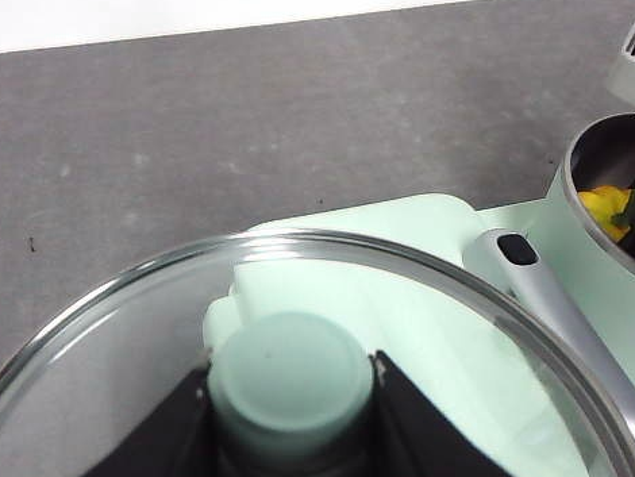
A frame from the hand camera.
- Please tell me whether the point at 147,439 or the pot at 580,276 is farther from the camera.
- the pot at 580,276
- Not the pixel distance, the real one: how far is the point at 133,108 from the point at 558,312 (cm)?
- 43.7 cm
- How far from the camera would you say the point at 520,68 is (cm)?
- 68.3 cm
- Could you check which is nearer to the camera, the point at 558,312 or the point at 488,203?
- the point at 558,312
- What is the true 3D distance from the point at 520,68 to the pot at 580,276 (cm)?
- 40.0 cm
